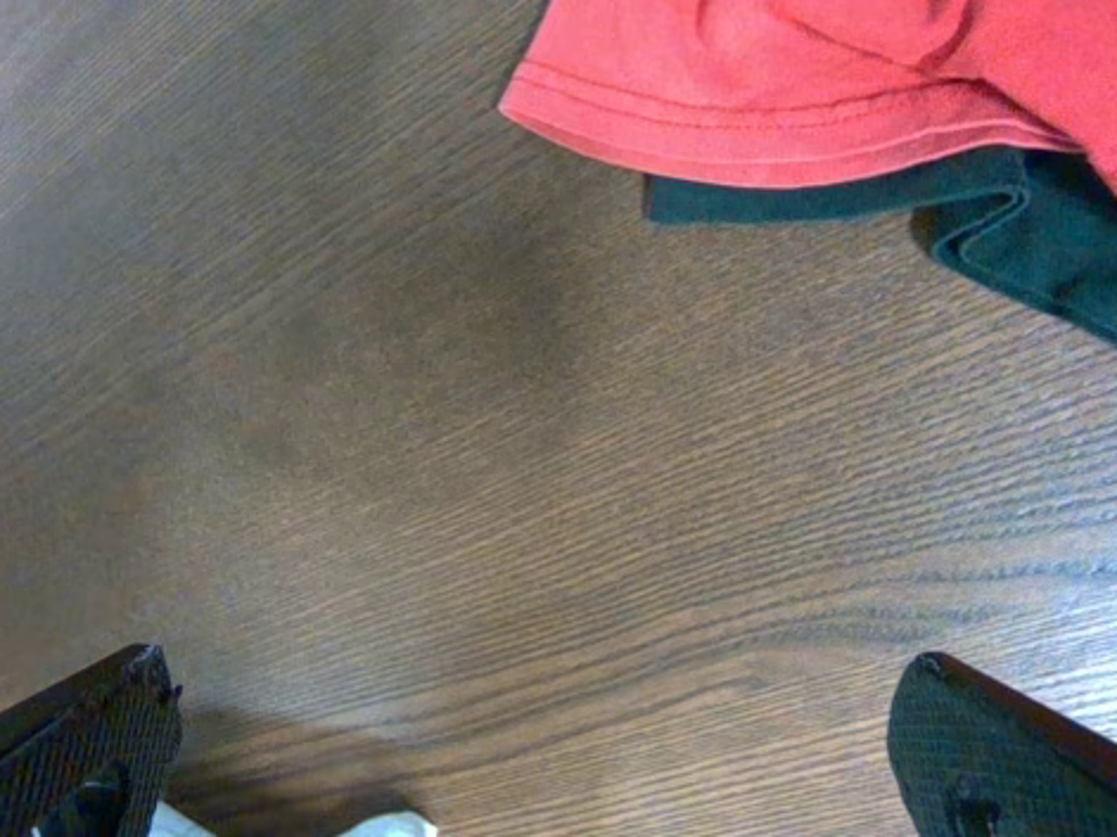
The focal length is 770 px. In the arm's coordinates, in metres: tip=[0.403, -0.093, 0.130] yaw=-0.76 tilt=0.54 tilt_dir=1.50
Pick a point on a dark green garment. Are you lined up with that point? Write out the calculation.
Dark green garment: at (1028, 228)
Going straight down, the gripper lands at: (706, 519)
Gap right in the image ≈ 0.079 m
Gap up in the image ≈ 0.078 m
Image right, in the arm's axes = (cos(yaw), sin(yaw)) = (cos(-0.76), sin(-0.76)) = (0.725, -0.689)
Image up, in the arm's axes = (-sin(yaw), cos(yaw)) = (0.689, 0.725)
Move = gap right × image right + gap up × image up = 0.079 × (0.725, -0.689) + 0.078 × (0.689, 0.725) = (0.111, 0.002) m
Target = tip + move = (0.403, -0.093) + (0.111, 0.002) = (0.514, -0.091) m
Length of the move = √(0.111² + 0.002²) = 0.111 m
Lined up (within 0.02 m)? 0.111 ≥ 0.02, so no
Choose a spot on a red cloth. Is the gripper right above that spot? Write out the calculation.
Red cloth: at (774, 86)
Going straight down, the gripper lands at: (706, 519)
Gap right in the image ≈ 0.019 m
Gap up in the image ≈ 0.120 m
Image right, in the arm's axes = (cos(yaw), sin(yaw)) = (cos(-0.76), sin(-0.76)) = (0.725, -0.689)
Image up, in the arm's axes = (-sin(yaw), cos(yaw)) = (0.689, 0.725)
Move = gap right × image right + gap up × image up = 0.019 × (0.725, -0.689) + 0.120 × (0.689, 0.725) = (0.096, 0.074) m
Target = tip + move = (0.403, -0.093) + (0.096, 0.074) = (0.499, -0.019) m
Length of the move = √(0.096² + 0.074²) = 0.121 m
Lined up (within 0.02 m)? 0.121 ≥ 0.02, so no
